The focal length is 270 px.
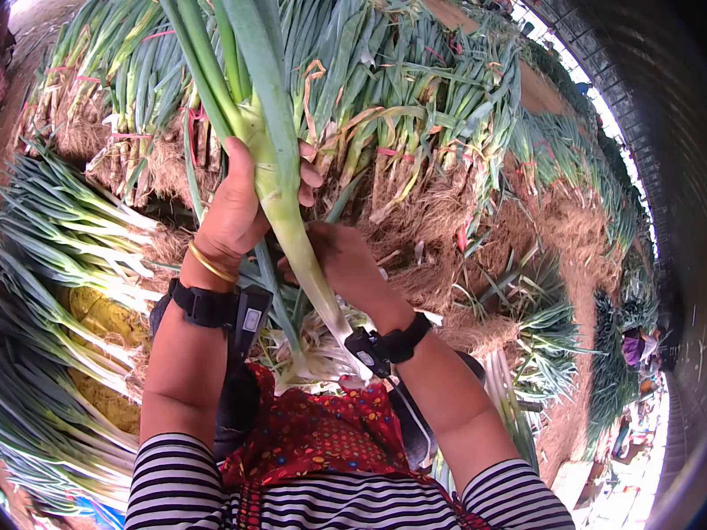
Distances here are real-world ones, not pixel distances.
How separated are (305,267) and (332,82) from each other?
551 mm

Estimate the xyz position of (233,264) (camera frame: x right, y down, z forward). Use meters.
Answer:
(-0.119, -0.001, 0.250)

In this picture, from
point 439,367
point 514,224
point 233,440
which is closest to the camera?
point 439,367

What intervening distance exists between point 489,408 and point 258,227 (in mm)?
334

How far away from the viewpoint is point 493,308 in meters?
1.157

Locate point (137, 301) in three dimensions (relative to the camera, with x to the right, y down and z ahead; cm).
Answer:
(-60.3, 10.9, 58.1)

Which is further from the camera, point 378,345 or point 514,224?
point 514,224

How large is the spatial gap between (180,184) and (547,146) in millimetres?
2166

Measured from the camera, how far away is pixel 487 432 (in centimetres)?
24.2

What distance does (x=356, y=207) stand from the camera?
30.08 inches

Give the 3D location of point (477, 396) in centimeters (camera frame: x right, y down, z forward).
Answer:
(14.9, 15.6, 27.0)

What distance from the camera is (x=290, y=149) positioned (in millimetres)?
191

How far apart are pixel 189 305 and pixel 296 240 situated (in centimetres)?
12.2

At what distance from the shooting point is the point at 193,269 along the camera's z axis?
0.223 m

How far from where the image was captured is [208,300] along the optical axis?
0.752 feet

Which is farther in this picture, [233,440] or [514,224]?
[514,224]

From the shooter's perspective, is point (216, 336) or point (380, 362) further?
point (380, 362)

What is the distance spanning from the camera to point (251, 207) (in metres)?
0.215

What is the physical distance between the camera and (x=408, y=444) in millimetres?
428

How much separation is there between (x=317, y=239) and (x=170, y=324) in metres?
0.179

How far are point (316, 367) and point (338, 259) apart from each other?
0.474 meters

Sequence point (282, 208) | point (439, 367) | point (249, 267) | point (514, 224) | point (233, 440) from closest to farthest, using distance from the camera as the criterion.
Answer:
point (282, 208)
point (439, 367)
point (233, 440)
point (249, 267)
point (514, 224)

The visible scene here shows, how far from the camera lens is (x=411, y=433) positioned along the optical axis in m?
0.438
